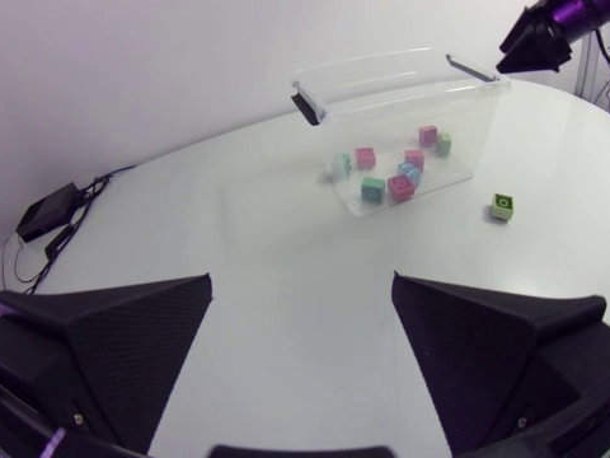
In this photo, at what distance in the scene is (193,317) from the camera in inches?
3.58

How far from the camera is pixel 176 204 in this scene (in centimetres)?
51.6

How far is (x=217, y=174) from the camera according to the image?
554 millimetres

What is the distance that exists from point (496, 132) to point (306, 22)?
487 mm

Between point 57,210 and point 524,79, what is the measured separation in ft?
5.143

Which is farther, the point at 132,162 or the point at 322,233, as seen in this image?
the point at 132,162

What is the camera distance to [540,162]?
16.03 inches

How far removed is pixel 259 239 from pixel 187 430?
280mm

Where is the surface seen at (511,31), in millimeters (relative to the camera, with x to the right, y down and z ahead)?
(272, -248, 233)

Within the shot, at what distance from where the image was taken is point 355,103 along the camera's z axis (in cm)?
43.2

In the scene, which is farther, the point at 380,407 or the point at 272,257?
the point at 272,257

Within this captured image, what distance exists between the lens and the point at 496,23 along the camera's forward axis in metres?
0.578

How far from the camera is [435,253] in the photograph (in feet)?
1.125

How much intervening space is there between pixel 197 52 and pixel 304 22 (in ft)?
0.832

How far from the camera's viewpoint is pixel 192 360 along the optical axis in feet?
0.996

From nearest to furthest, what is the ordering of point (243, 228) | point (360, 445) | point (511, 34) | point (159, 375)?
point (159, 375) → point (360, 445) → point (511, 34) → point (243, 228)

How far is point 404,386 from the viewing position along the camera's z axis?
247mm

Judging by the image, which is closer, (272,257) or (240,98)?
(272,257)

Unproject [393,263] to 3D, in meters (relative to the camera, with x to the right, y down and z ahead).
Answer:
(0.110, 0.045, 0.347)

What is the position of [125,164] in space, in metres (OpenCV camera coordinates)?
(-0.496, -0.169, 0.668)

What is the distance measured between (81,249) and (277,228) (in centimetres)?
44.4

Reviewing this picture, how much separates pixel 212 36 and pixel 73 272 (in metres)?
0.588

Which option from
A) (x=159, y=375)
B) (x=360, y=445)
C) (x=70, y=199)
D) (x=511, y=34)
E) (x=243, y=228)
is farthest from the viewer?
(x=70, y=199)
